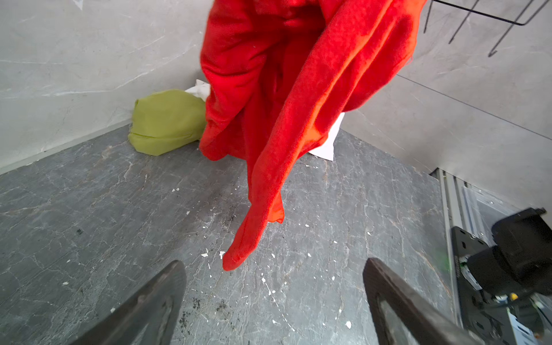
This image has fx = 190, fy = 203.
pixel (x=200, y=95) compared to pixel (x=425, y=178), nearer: Pixel (x=200, y=95).
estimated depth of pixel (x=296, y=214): 15 inches.
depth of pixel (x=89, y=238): 11 inches.
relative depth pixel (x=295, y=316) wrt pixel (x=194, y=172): -5 inches.
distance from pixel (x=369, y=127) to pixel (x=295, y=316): 22 inches.
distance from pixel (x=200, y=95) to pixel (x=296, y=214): 12 inches.
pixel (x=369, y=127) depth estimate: 25 inches.
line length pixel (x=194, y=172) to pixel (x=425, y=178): 24 inches.
